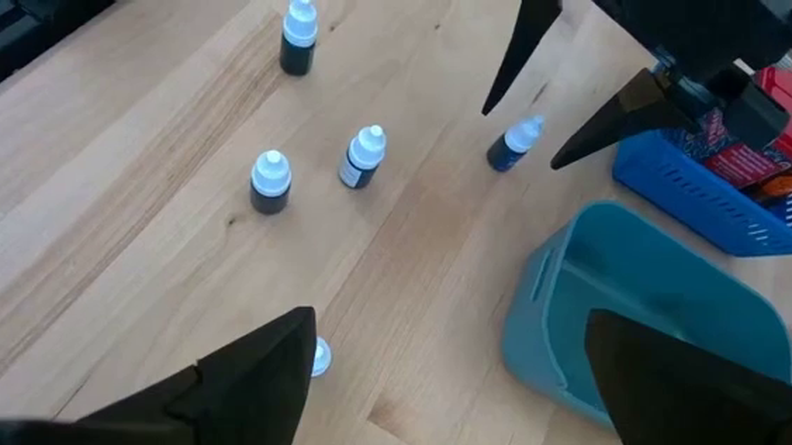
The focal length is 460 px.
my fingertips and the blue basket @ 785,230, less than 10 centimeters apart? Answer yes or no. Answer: no
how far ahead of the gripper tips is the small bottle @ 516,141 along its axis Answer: 18.3 centimeters
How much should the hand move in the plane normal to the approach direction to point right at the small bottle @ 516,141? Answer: 5.2 centimeters to the right, 2.1 centimeters up
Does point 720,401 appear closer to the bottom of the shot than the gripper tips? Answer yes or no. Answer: yes
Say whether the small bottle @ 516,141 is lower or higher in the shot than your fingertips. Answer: higher
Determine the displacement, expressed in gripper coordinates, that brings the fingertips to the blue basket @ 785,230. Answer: 23.0 centimeters to the right, 3.5 centimeters down, 18.3 centimeters forward
